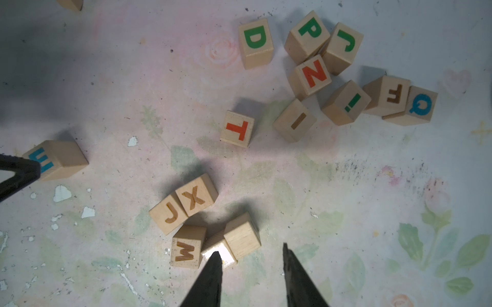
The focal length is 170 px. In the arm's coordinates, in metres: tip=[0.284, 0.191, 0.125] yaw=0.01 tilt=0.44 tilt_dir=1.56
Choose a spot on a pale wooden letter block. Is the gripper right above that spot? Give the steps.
Pale wooden letter block: pixel (349, 100)
Spot straight below the gripper: (250, 199)
Error right in the image ≈ 0.099 m
Error up in the image ≈ 0.103 m
Image right, in the arm's axes = (cos(yaw), sin(yaw)) = (cos(0.01), sin(0.01)) = (1.000, 0.010)
Image up, in the arm's axes = (-sin(yaw), cos(yaw)) = (-0.010, 1.000)
Move = error right · image right + error up · image up = 0.099 · (1.000, 0.010) + 0.103 · (-0.010, 1.000) = (0.098, 0.104) m
Target = tip + move = (0.284, 0.191) + (0.098, 0.104) = (0.382, 0.295) m
Length of the move = √(0.098² + 0.104²) = 0.143 m
Lined up (within 0.02 m)? 0.143 ≥ 0.02, so no
